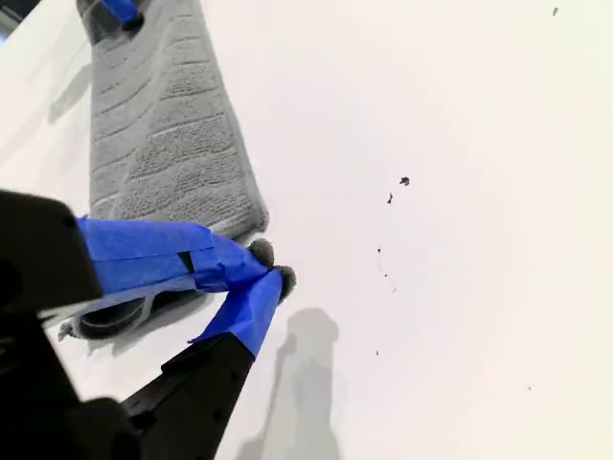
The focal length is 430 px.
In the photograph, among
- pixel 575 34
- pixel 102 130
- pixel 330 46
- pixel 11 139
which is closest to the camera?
pixel 575 34

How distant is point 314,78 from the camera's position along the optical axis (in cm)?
22.0

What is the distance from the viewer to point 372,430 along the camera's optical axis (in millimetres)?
144

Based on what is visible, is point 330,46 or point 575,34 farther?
point 330,46

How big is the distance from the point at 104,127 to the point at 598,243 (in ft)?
0.960

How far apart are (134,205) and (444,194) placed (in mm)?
168

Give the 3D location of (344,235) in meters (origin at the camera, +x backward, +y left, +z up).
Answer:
(-0.177, -0.014, -0.002)

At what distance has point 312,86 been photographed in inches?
8.60

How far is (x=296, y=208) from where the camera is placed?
19.6 cm

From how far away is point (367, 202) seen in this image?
0.177 metres

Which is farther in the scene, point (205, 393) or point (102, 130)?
point (102, 130)

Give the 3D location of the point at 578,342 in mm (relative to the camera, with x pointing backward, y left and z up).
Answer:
(-123, -76, -32)

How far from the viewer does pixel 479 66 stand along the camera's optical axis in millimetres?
172

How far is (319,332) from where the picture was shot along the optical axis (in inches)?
6.59

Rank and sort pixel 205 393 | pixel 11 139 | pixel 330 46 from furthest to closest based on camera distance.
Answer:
1. pixel 11 139
2. pixel 330 46
3. pixel 205 393

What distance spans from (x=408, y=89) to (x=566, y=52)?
59mm

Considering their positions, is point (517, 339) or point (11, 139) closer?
point (517, 339)

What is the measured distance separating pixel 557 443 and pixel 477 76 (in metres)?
0.130

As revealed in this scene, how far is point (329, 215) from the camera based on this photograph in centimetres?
18.5

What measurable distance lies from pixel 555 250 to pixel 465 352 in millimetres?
42

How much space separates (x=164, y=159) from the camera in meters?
0.246

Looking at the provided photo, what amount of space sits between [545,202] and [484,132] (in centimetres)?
3.6

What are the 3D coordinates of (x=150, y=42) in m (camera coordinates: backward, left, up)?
(-0.309, 0.113, 0.133)
